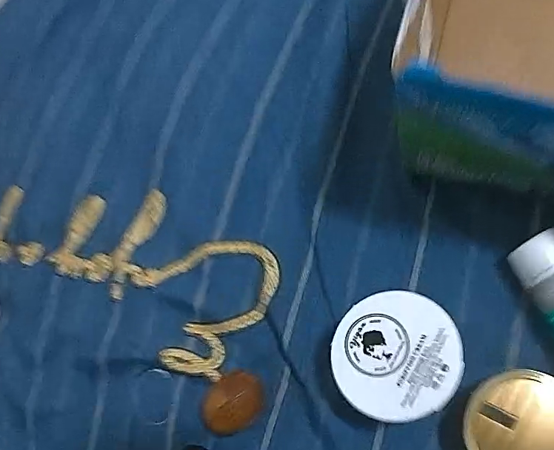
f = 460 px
Which has the larger depth value, the surface at (192, 327) or the blue striped cloth located at (141, 110)?
Answer: The blue striped cloth located at (141, 110).
Depth check: is the surface at (134, 371) in front of the surface at (195, 12) from the camera's point of view?
Answer: Yes.
